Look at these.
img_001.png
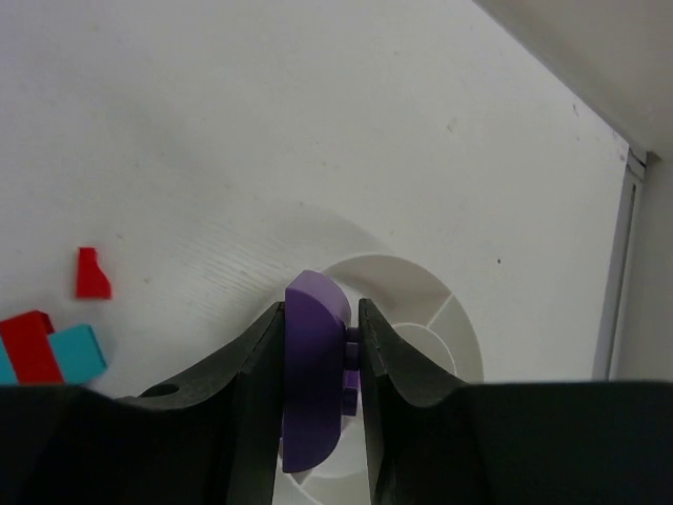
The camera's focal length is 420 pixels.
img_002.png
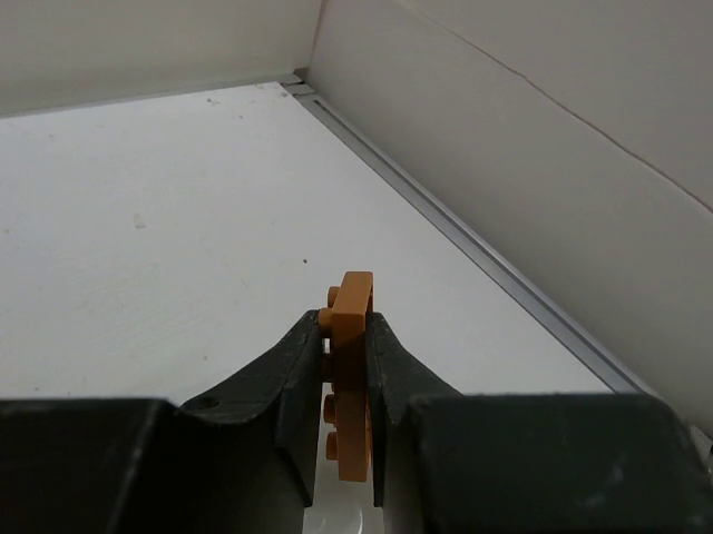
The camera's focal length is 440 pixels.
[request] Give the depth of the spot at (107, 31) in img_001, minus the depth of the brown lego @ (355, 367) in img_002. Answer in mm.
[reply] 171 millimeters
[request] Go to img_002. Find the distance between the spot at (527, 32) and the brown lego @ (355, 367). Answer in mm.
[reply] 437 millimeters
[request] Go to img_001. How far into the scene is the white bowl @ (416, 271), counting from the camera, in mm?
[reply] 268 millimeters
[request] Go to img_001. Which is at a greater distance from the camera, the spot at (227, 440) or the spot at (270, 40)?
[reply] the spot at (270, 40)
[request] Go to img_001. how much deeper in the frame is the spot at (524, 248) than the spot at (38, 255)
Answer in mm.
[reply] 183 millimeters
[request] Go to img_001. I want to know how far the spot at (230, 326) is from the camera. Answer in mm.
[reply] 299 millimeters
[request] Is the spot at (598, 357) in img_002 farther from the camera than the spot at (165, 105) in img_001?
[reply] yes
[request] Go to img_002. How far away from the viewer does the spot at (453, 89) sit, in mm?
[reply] 506 millimeters
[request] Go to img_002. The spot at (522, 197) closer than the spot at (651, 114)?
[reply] no
